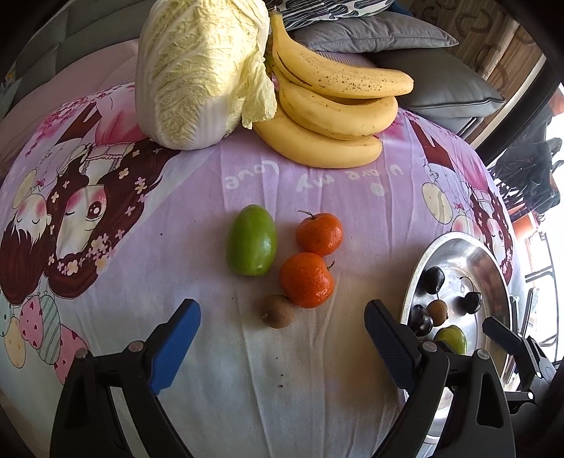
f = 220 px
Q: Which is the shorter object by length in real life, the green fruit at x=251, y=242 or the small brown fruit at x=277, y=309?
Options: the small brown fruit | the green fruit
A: the small brown fruit
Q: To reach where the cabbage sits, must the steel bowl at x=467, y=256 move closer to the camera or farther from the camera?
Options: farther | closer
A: closer
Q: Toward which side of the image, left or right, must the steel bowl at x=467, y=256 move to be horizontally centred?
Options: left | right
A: left
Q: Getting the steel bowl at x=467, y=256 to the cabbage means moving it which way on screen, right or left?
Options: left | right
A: left
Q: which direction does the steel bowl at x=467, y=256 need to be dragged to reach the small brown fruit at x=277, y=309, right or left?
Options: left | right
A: left
